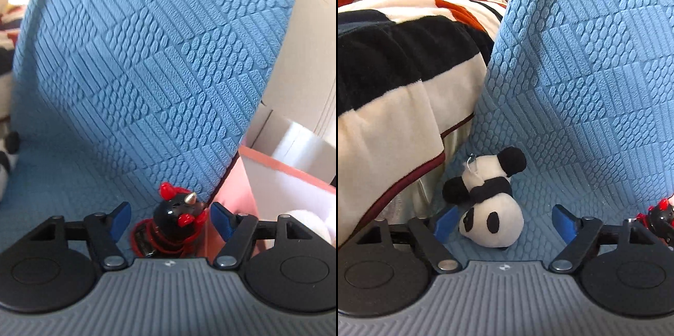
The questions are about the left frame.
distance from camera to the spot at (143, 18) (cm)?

approximately 13.7 cm

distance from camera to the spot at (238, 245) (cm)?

approximately 6.6 cm

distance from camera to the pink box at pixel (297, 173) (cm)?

approximately 24.7 cm

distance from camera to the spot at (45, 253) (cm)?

approximately 5.4 cm

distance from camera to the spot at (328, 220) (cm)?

approximately 25.6 cm

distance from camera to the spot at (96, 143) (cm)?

approximately 20.9 cm

